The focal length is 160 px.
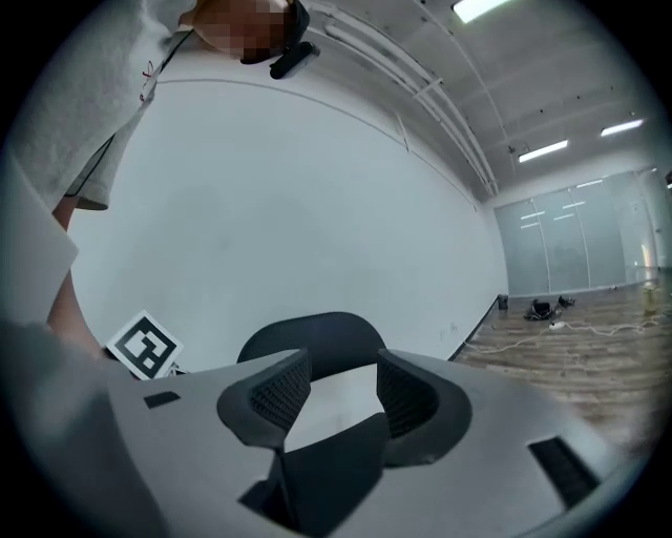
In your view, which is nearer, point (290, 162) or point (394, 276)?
point (290, 162)

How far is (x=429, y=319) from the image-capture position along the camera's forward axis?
1015mm

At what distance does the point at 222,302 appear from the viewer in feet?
1.472

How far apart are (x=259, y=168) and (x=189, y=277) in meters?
0.500

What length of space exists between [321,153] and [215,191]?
55.5 cm

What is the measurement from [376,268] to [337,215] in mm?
330

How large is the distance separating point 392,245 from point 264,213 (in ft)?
2.288

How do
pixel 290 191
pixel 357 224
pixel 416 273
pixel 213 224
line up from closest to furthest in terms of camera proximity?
1. pixel 213 224
2. pixel 290 191
3. pixel 357 224
4. pixel 416 273

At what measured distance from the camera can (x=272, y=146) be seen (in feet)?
1.942

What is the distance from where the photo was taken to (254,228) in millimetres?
532

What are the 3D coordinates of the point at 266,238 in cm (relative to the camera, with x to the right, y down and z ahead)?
(-26.3, -12.1, 55.0)

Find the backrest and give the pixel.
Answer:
(311, 334)

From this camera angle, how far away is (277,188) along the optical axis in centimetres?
59.1

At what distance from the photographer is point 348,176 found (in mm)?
797

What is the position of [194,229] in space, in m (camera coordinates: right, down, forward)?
(-0.484, -0.139, 0.422)

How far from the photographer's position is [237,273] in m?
0.486

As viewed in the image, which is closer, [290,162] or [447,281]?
[290,162]

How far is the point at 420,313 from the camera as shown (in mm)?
967
